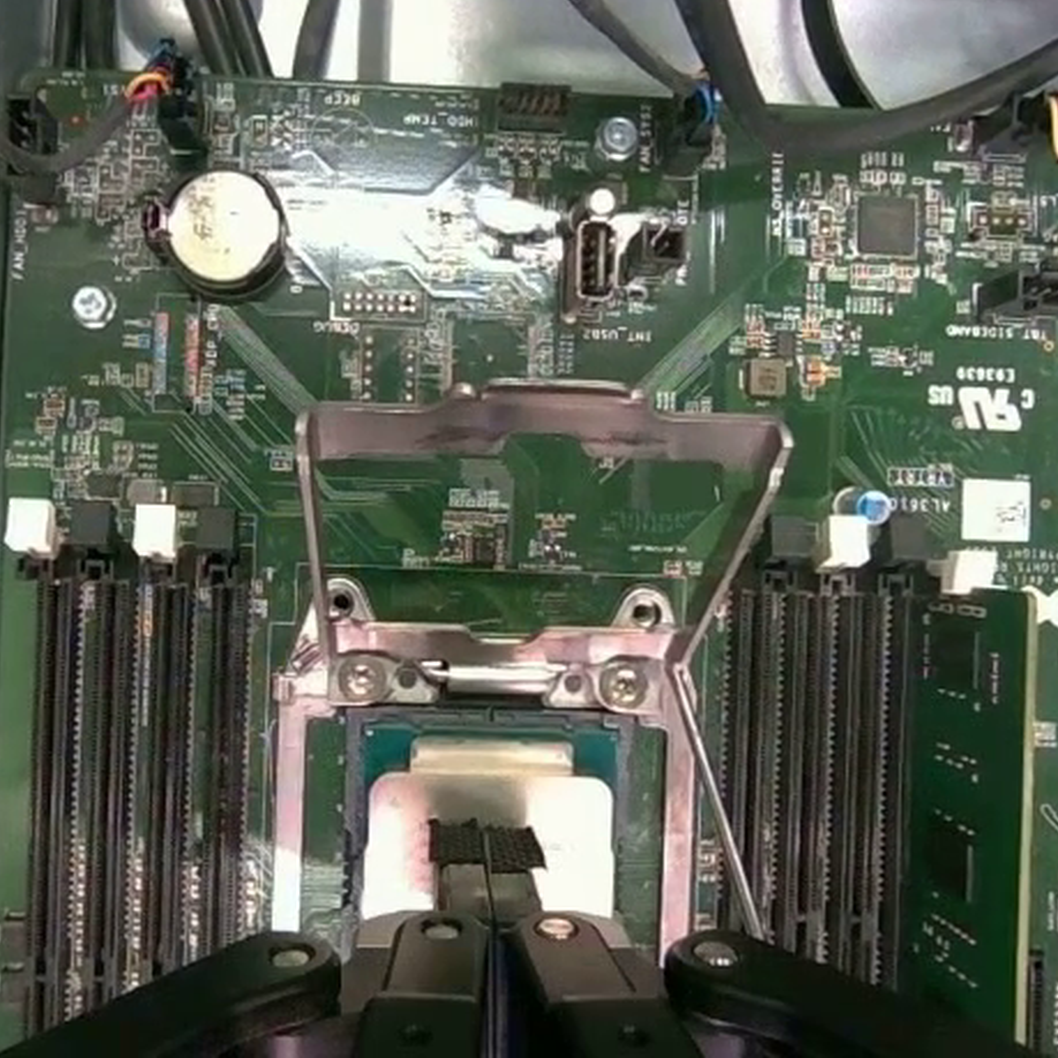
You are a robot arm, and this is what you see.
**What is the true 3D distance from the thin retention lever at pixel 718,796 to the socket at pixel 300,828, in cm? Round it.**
about 8 centimetres

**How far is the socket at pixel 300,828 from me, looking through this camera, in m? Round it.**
about 0.17 metres

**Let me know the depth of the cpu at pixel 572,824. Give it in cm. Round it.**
about 16 centimetres

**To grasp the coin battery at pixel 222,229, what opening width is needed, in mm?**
about 25 millimetres

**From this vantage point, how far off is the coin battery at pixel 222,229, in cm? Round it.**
about 16 centimetres

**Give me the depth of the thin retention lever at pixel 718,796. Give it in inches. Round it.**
about 6 inches

